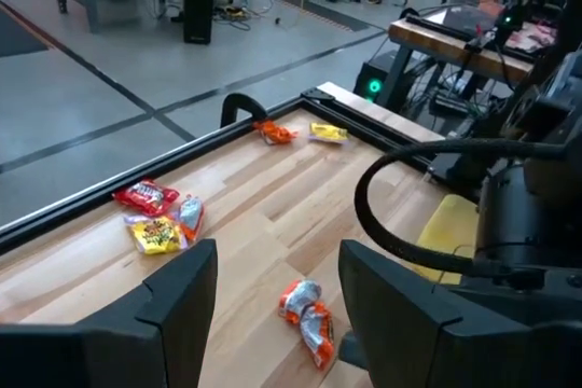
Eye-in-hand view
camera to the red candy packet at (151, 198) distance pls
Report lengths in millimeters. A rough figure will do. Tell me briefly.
About 493 millimetres from the camera.
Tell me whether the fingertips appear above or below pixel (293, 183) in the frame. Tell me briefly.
The fingertips appear below pixel (293, 183) in the frame.
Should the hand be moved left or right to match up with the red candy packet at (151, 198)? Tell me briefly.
I'd say left.
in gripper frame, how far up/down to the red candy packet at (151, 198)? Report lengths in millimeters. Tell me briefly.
You'd move 115 millimetres down.
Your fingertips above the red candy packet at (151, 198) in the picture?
No.
